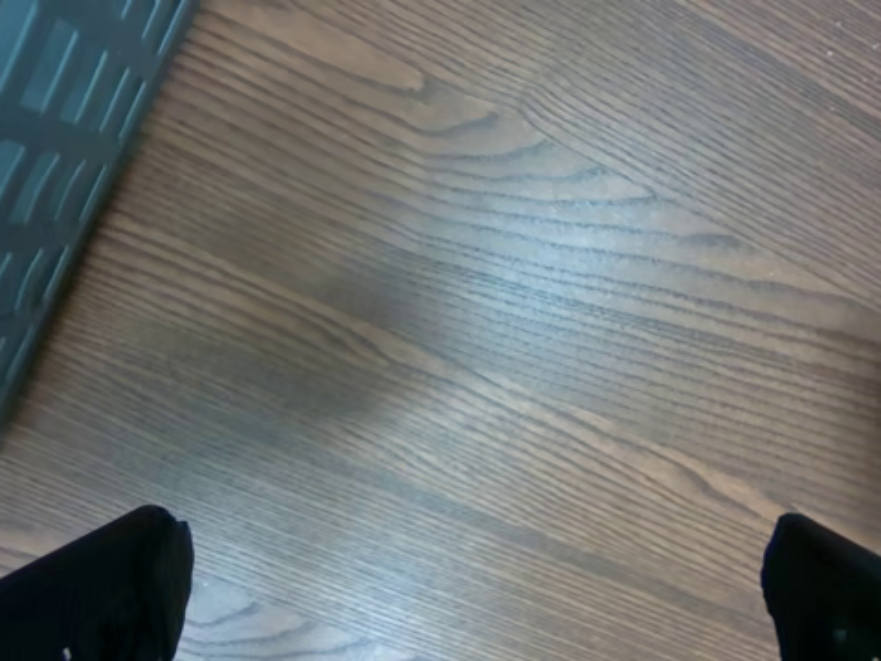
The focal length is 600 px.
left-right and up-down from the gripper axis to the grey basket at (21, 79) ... Left by 0.117 metres and up by 0.064 metres.
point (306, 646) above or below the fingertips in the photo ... Below.
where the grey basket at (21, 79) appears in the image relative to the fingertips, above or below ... Above.
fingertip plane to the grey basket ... 0.098 metres.
